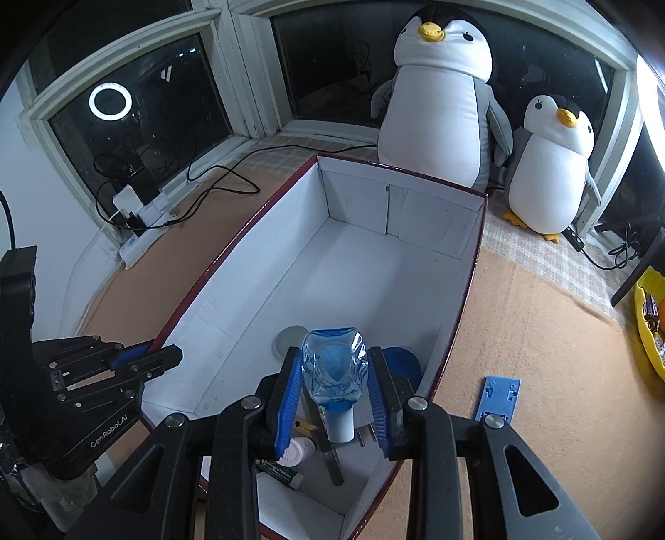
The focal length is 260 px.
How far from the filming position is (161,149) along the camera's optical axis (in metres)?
0.393

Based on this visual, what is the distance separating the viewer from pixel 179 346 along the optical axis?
0.596 ft

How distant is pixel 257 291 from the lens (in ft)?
0.860

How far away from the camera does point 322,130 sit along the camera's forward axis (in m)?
0.488

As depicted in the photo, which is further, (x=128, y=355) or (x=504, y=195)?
(x=504, y=195)

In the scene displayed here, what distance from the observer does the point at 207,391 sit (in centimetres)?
23.2

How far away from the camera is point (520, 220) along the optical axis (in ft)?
0.979

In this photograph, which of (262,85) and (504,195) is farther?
(262,85)

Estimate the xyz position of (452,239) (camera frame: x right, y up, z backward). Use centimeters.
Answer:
(13.4, 5.5, -26.4)

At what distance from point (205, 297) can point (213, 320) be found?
0.096 ft

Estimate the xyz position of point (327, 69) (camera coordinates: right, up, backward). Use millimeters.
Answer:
(-13, 443, -377)

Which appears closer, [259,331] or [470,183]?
[259,331]

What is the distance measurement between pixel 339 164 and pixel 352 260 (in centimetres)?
11.2

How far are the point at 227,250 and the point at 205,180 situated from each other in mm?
373

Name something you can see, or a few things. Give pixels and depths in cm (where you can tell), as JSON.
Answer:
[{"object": "clear blue bottle", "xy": [335, 370]}, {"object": "blue plate", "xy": [501, 397], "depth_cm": 18.4}]

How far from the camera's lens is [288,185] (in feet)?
0.780

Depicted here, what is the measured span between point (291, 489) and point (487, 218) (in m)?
0.410

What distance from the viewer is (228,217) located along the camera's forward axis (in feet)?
1.235
